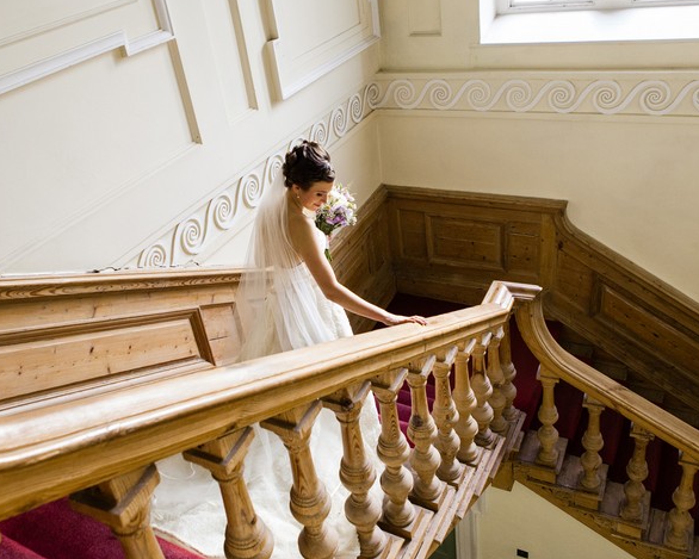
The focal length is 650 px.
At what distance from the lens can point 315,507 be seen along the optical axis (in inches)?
52.9

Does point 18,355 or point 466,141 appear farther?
point 466,141

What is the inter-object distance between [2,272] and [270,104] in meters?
1.82

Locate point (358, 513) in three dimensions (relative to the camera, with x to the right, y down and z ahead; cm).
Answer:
(2, 60, 165)

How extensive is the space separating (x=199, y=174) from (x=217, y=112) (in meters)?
0.33

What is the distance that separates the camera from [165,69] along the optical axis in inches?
113

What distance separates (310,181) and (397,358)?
1.36 metres

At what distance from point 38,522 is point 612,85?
397cm

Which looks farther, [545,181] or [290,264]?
[545,181]

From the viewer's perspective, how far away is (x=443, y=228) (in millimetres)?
5237

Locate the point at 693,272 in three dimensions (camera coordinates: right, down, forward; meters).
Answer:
(2.34, -0.05, 4.38)

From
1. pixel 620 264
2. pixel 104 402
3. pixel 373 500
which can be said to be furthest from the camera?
pixel 620 264

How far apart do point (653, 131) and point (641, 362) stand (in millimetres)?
1674

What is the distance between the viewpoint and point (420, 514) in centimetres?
201

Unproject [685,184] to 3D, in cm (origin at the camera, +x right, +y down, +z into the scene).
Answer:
(217, -62, 418)

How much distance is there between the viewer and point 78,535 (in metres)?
1.55

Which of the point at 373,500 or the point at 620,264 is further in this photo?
the point at 620,264

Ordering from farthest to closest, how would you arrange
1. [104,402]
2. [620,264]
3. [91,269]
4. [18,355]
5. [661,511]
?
[620,264] > [661,511] > [91,269] > [18,355] > [104,402]

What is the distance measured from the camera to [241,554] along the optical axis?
1192 millimetres

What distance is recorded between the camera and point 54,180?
7.97 feet

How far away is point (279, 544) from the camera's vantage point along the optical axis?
1.82 metres

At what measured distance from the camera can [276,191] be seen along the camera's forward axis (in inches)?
114

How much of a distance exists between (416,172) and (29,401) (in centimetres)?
362
